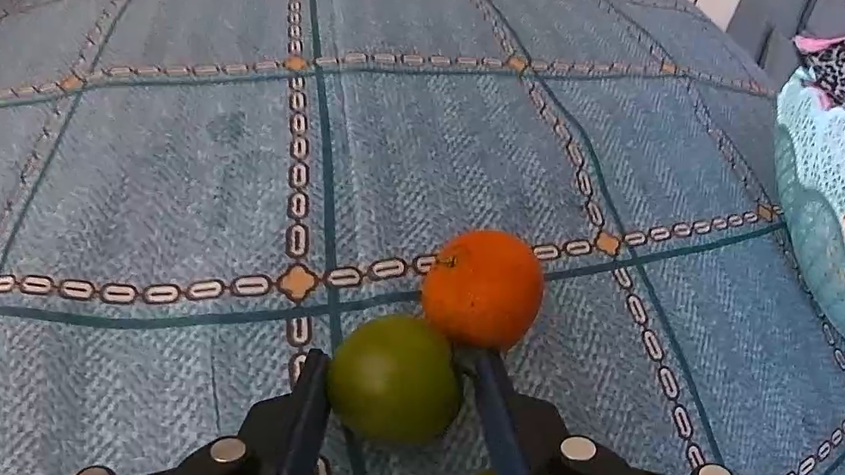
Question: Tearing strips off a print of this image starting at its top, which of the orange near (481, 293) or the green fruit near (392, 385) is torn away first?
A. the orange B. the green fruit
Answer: A.

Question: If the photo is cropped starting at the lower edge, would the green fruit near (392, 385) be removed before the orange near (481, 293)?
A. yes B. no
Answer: A.

